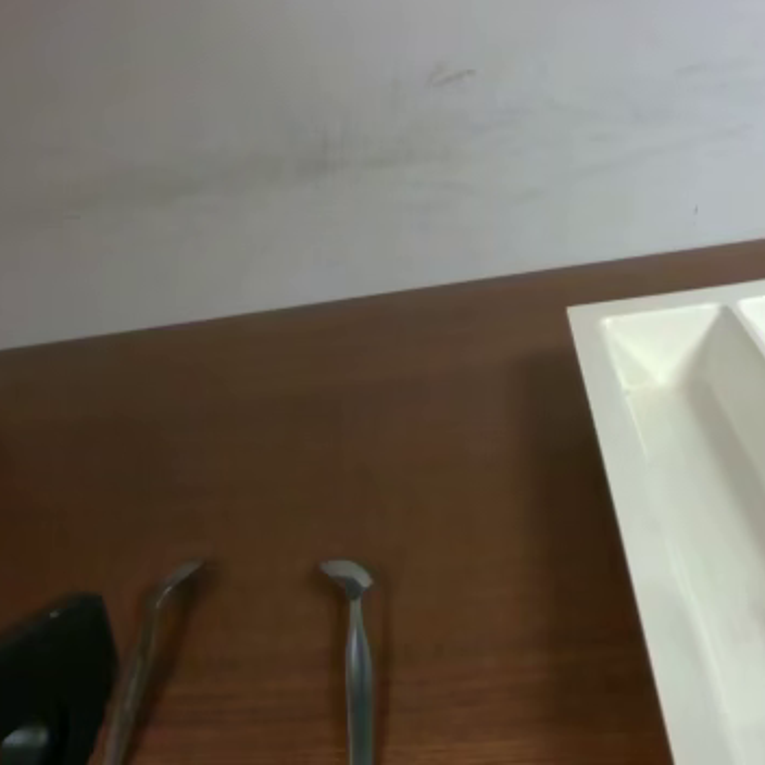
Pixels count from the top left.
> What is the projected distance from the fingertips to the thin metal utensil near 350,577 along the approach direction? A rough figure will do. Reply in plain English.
Projected onto the approach axis, the distance from the fingertips to the thin metal utensil near 350,577 comes to 19 cm.
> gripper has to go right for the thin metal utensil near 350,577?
no
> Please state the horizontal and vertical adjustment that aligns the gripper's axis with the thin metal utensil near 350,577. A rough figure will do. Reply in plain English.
The in-plane displacement from the gripper axis to the thin metal utensil near 350,577 amounts to 5 cm to the left and 16 cm down.
